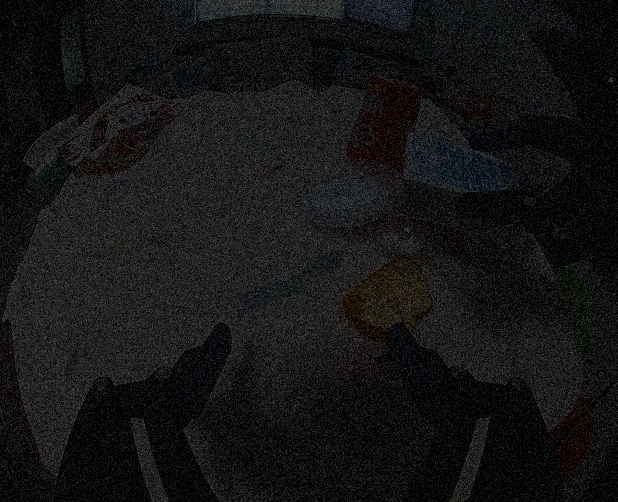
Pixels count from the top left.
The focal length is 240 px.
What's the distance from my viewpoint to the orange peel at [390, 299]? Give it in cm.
~15.4 cm
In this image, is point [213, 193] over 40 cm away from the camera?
No
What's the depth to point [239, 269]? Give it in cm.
~17.4 cm
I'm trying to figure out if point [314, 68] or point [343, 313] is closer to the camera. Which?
Point [343, 313]
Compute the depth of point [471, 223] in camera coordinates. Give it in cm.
~14.7 cm
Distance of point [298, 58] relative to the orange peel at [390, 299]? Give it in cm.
~152.2 cm
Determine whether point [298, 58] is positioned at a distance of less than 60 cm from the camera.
No
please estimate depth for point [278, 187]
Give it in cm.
~23.0 cm
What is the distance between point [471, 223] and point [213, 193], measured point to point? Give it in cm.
~23.5 cm
